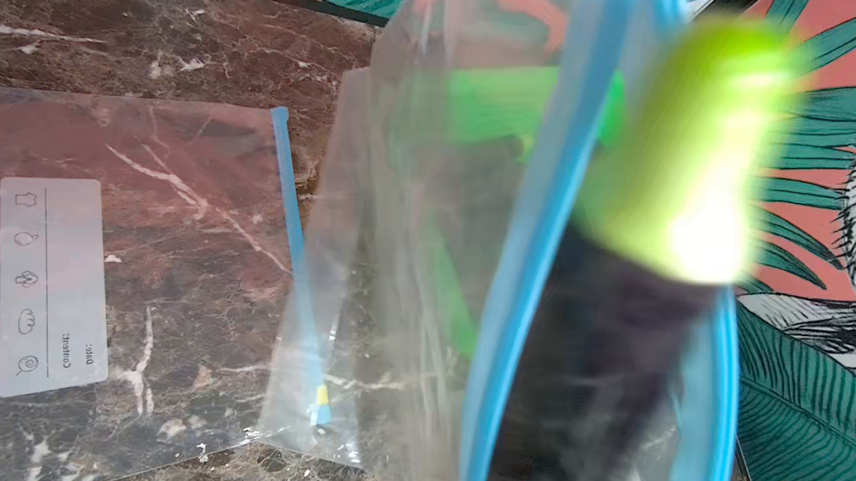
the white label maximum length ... 5.5 inches.
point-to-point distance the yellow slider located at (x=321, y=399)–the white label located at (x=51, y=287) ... 7.5 inches.
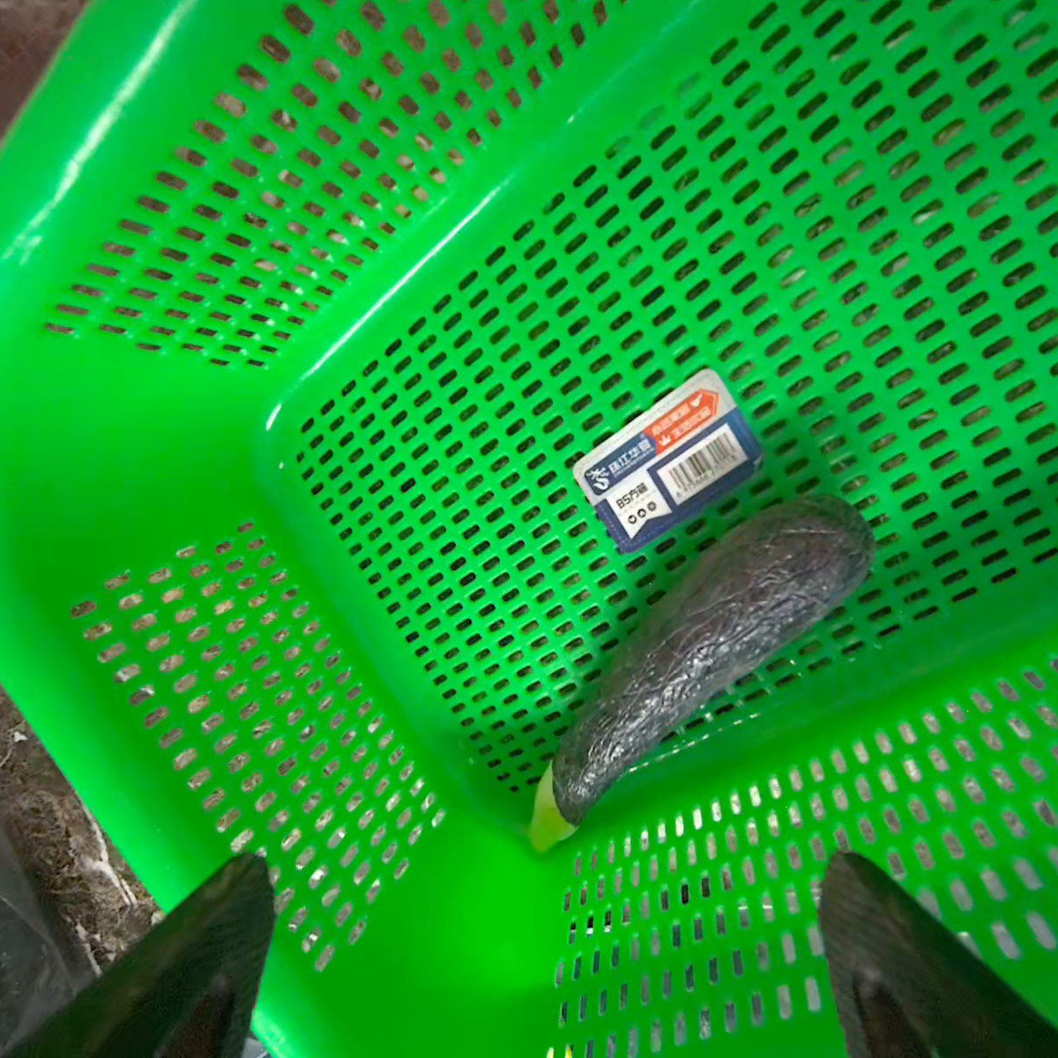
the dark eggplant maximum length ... 4.9 inches.
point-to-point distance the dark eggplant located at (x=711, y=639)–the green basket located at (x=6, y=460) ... 7.9 inches.
